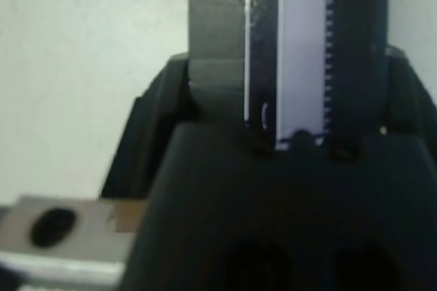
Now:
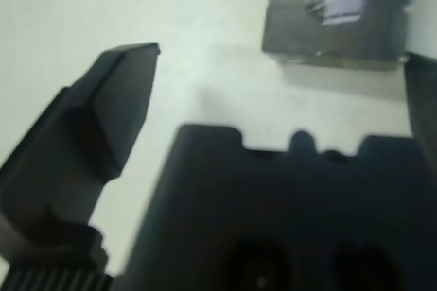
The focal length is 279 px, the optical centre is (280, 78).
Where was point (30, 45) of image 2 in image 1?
out of view
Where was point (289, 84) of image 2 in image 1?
hidden
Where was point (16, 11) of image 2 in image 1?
out of view
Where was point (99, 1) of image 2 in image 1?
out of view
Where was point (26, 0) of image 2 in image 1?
out of view
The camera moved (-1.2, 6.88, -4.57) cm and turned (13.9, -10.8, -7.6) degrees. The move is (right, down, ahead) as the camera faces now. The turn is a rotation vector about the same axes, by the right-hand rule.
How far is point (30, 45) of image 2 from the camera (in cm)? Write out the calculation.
Match in image 1: out of view, so can't triangulate
Depth ~ 18.2 cm
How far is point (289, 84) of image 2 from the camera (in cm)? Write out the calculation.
Match in image 1: hidden, so can't triangulate
Depth ~ 14.2 cm
